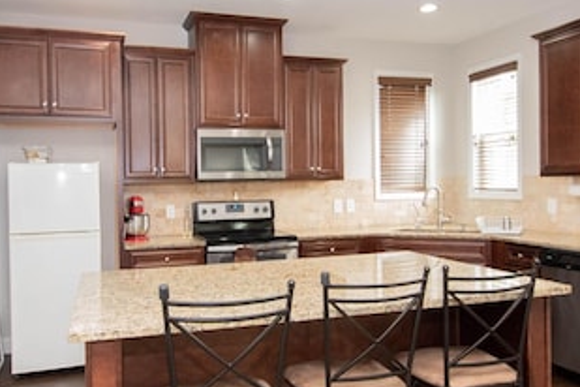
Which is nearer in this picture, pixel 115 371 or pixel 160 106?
pixel 115 371

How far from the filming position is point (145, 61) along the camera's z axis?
4.41 metres

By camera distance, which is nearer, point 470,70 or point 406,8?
point 406,8

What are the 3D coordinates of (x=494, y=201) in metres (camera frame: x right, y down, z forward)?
(1.90, 0.07, 5.30)

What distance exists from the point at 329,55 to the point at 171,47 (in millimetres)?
1579

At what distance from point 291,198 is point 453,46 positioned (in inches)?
92.0

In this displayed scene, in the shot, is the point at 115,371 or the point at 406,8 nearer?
the point at 115,371

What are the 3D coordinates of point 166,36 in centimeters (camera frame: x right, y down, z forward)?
(-110, -138, 478)

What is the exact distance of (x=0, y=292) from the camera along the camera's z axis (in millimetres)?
4399

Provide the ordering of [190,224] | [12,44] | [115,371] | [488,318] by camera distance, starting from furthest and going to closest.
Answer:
[190,224], [12,44], [488,318], [115,371]

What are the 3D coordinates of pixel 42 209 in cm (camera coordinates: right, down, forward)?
(-179, 11, 392)

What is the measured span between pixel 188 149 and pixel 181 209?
0.59 meters

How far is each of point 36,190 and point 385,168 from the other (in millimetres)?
3255

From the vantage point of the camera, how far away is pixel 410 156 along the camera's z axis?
5679 millimetres

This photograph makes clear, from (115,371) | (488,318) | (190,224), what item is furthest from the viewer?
(190,224)

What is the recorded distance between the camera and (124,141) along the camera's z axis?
4363 mm

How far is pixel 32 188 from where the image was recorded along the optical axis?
3.89 metres

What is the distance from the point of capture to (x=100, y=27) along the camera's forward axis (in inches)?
184

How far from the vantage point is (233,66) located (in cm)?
456

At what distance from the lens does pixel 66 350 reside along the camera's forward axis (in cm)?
398

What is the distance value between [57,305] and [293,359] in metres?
2.26

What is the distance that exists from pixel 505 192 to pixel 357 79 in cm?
174

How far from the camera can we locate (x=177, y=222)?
4.82 metres
